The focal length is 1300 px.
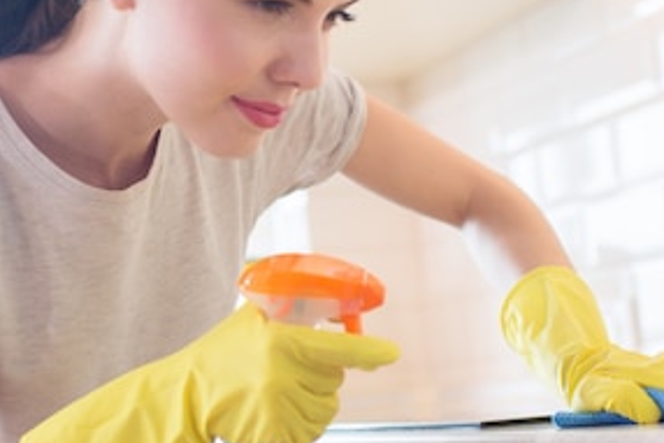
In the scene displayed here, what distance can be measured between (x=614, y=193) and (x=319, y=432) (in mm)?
914

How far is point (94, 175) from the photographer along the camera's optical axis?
1.05m

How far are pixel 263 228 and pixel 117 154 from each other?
107 centimetres

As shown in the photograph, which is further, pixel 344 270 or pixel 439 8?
pixel 439 8

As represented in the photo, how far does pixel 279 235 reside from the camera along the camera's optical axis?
209 centimetres

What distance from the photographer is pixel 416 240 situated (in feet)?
6.64

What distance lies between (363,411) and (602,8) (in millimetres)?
607

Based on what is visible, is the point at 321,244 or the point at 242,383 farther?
the point at 321,244

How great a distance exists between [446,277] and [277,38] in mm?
1064

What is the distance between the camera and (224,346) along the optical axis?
2.46 ft

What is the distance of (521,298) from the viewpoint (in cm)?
103

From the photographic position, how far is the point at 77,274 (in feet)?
3.34

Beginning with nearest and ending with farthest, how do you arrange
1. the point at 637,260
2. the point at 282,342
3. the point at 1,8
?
the point at 282,342 → the point at 1,8 → the point at 637,260

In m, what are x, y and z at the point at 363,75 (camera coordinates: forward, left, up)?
(2.01, -0.05, 0.22)

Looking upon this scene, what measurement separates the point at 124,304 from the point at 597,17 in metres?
0.81

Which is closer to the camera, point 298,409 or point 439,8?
point 298,409

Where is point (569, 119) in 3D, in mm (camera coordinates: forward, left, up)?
(1660, -294, 127)

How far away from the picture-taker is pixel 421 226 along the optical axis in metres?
2.02

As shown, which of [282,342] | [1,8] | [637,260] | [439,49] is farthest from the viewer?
[439,49]

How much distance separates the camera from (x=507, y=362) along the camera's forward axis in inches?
69.2

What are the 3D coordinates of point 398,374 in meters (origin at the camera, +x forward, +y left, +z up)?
(1.96, -0.10, -0.23)

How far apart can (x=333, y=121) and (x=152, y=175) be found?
20 cm

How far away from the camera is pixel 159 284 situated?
109 centimetres
